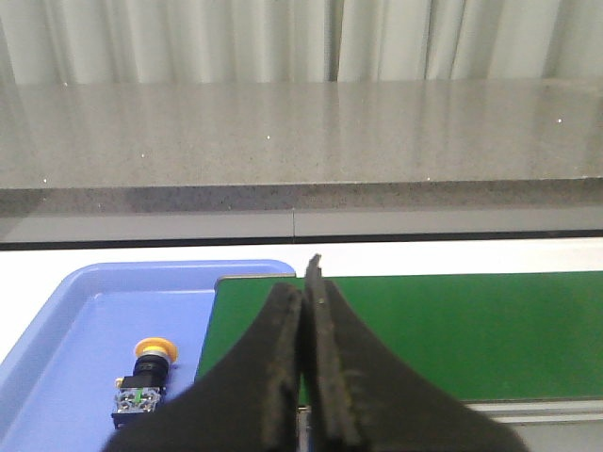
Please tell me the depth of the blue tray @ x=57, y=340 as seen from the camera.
457 mm
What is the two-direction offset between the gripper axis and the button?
left: 125 mm and down: 194 mm
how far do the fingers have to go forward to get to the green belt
228 mm
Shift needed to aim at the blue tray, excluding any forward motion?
left: 234 mm and down: 210 mm
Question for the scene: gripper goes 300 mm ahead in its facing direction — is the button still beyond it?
no
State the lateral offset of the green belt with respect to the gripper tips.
right: 129 mm
